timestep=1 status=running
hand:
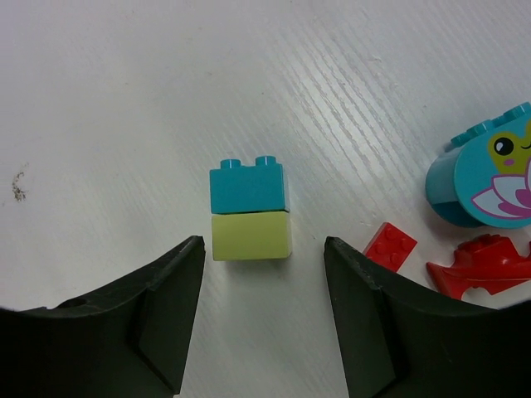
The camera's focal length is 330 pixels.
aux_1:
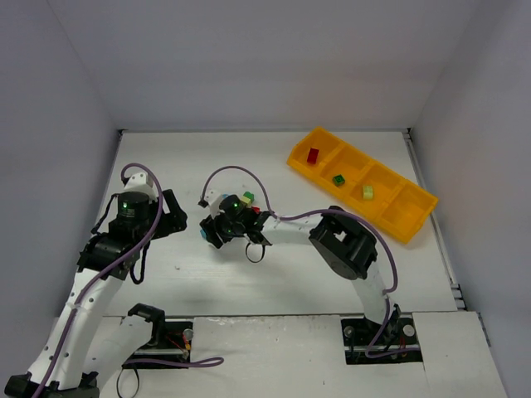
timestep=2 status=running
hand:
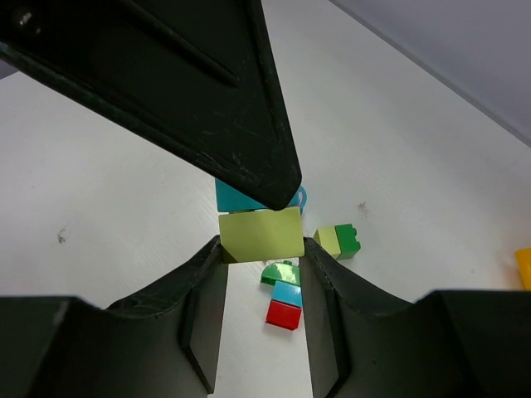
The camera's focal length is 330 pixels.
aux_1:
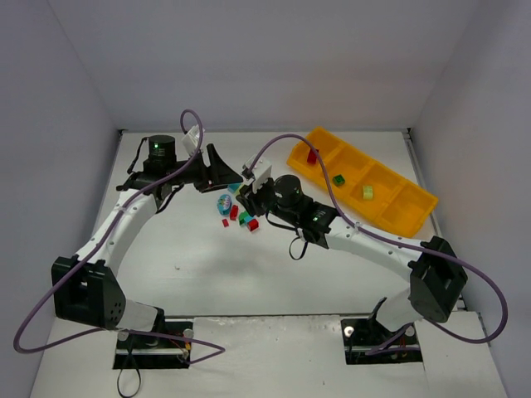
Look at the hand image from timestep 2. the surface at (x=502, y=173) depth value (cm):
43.0
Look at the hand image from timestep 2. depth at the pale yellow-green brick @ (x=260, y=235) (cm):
12.3
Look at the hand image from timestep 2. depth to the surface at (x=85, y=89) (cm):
7.2
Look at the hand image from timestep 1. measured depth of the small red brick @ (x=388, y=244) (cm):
14.8
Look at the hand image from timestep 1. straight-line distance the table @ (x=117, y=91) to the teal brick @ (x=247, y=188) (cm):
10.4
